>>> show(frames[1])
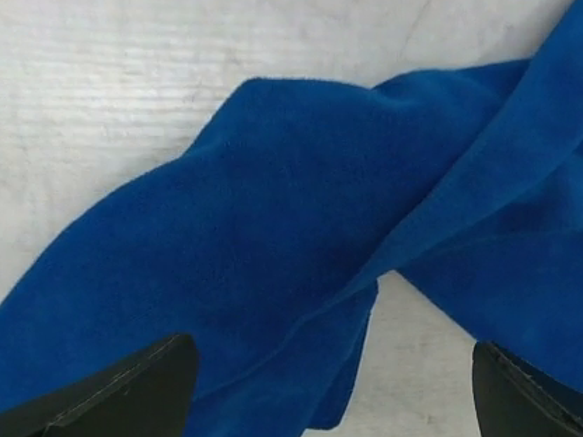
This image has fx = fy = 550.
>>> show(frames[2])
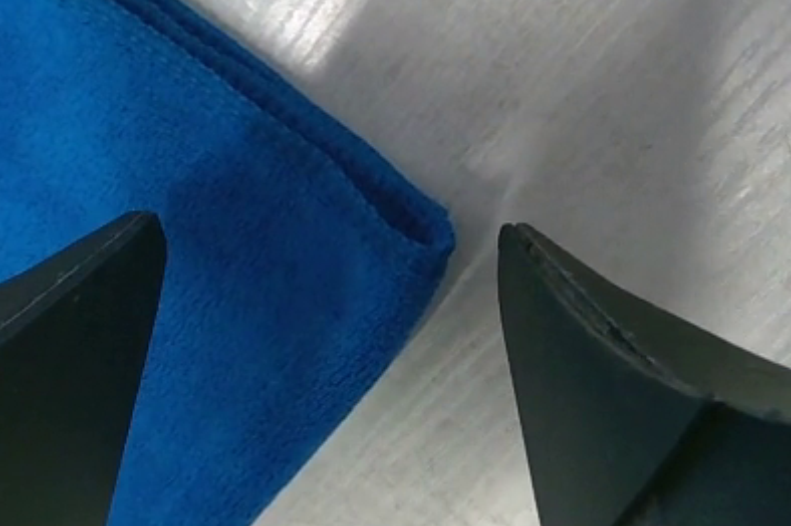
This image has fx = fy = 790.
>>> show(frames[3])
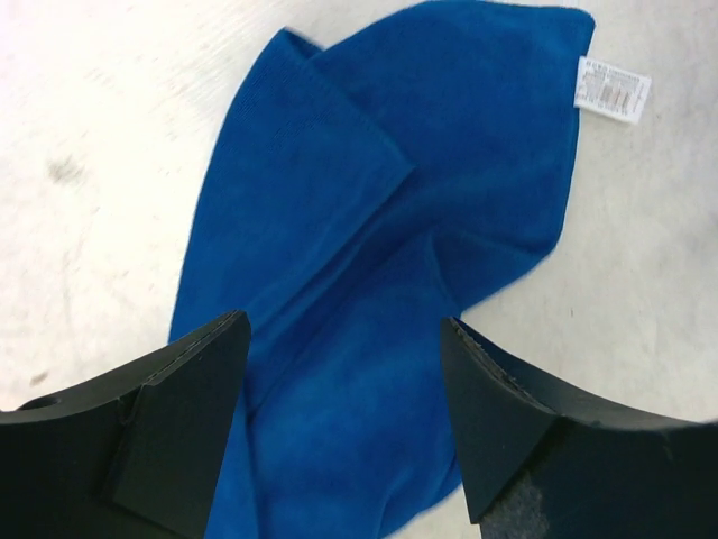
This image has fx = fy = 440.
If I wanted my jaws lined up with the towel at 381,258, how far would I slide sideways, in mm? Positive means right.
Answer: +18
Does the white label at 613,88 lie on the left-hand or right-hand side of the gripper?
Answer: right
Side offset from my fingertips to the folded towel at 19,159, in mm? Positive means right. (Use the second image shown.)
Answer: -67
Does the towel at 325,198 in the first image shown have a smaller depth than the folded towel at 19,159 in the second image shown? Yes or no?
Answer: No
